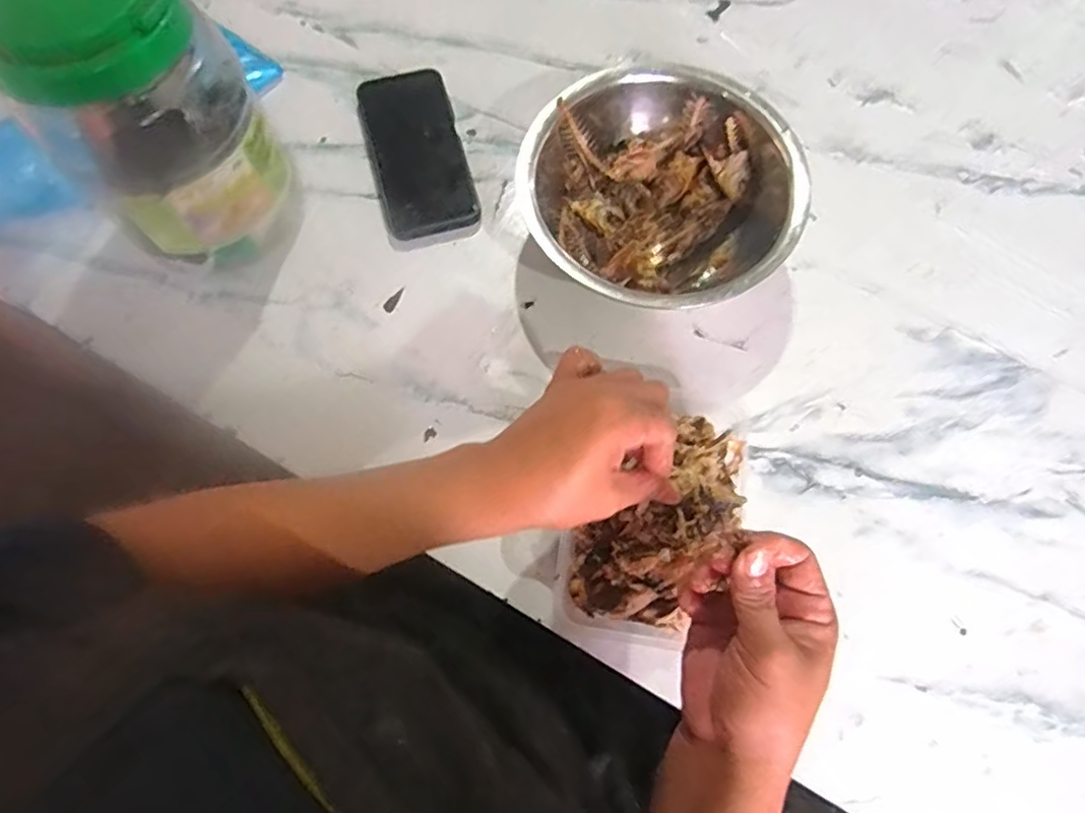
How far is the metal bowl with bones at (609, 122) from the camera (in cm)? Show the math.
Edges: (516, 189), (811, 189)
True size across the view ~ 23.7 cm
Size in pixels = 811 - 516 = 295 px
Focal length ~ 620 px
Distance = focal length * true size / size in pixels = 620 * 23.7 / 295 = 49.8 cm
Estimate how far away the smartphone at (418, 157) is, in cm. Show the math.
Edges: (387, 76), (430, 243)
True size across the view ~ 15.1 cm
Size in pixels = sqrt((430 - 387)**2 + (243 - 76)**2) = 172 px
Distance = focal length * true size / size in pixels = 620 * 15.1 / 172 = 54.4 cm
